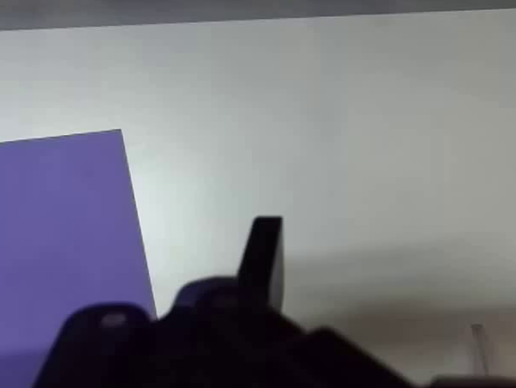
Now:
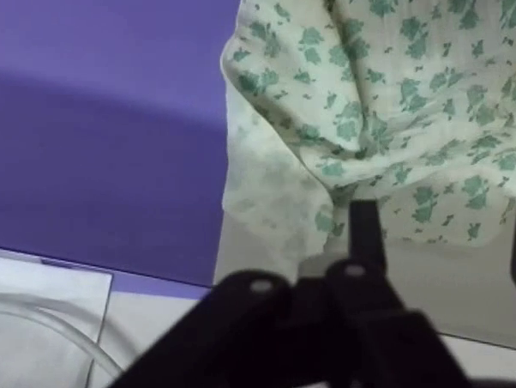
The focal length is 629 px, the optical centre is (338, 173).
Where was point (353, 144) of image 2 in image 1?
hidden
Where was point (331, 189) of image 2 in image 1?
hidden
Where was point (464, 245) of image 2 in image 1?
hidden
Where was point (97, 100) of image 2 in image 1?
hidden
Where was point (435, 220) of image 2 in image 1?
hidden
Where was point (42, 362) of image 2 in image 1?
out of view
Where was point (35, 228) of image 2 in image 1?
out of view
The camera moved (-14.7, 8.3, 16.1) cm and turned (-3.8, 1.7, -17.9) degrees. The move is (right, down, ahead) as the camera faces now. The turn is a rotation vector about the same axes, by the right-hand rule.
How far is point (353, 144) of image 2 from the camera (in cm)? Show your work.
Same point in image 1: hidden, so can't triangulate
Depth ~ 43.7 cm
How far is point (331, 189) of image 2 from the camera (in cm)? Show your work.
Same point in image 1: hidden, so can't triangulate
Depth ~ 44.8 cm
